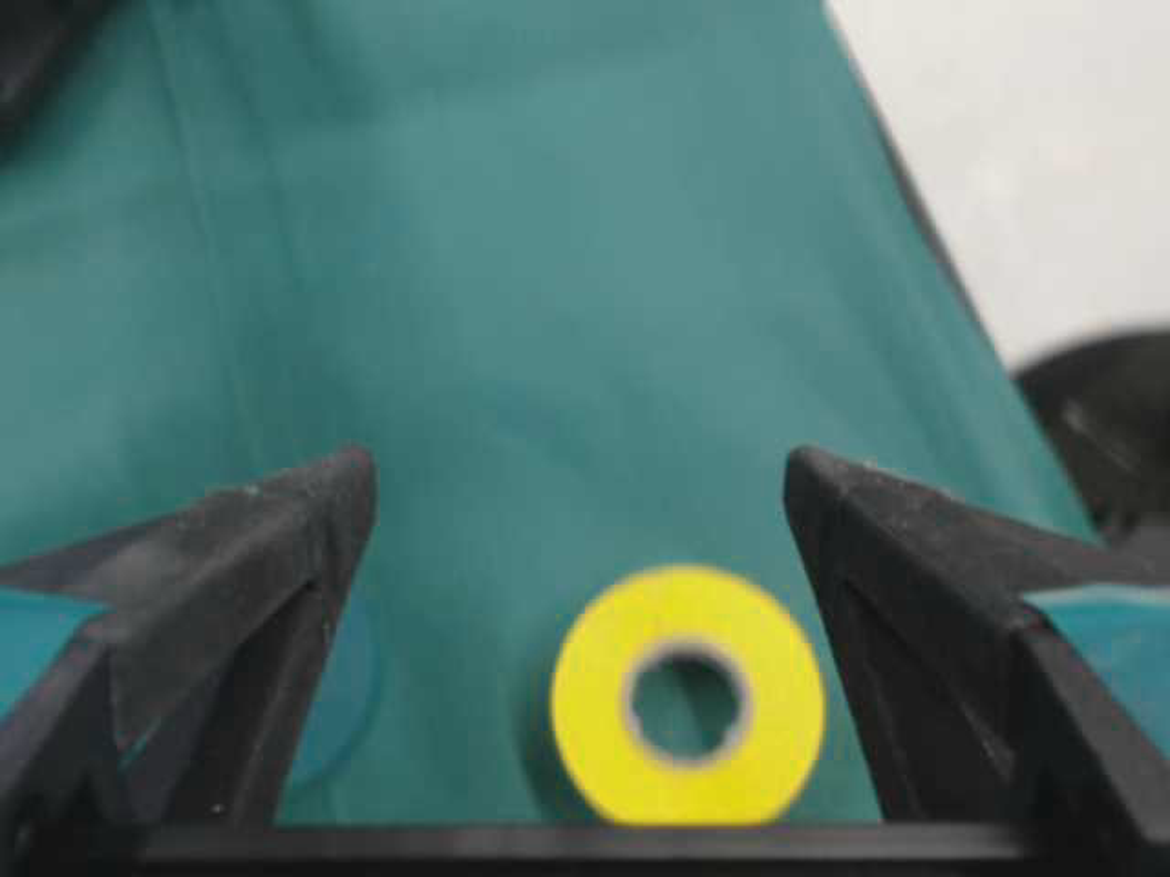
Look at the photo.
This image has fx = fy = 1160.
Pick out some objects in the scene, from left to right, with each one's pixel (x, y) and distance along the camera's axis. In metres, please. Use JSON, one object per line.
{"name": "blue round object", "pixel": [346, 693], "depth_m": 0.332}
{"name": "yellow tape roll", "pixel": [766, 759], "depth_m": 0.320}
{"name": "black round object", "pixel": [1105, 404], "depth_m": 0.677}

